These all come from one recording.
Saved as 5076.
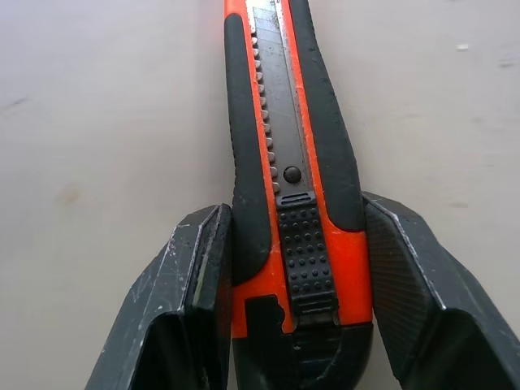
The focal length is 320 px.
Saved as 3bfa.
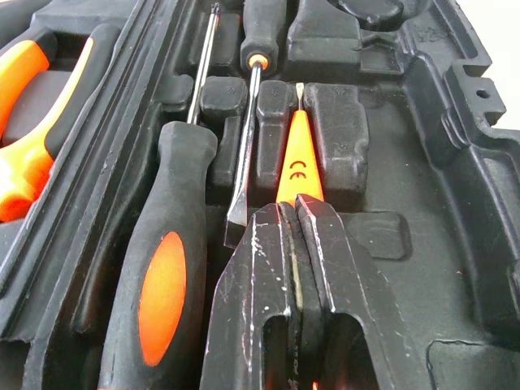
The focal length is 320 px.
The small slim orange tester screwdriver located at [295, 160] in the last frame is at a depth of 11.1 cm.
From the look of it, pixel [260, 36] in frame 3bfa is 14.9 cm from the camera.
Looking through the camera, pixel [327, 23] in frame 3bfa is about 15.3 cm away.
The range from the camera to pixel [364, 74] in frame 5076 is 12.5 cm.
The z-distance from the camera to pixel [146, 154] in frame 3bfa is 10.9 cm.
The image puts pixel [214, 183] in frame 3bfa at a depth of 11.2 cm.
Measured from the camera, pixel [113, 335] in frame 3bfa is 7.0 cm away.
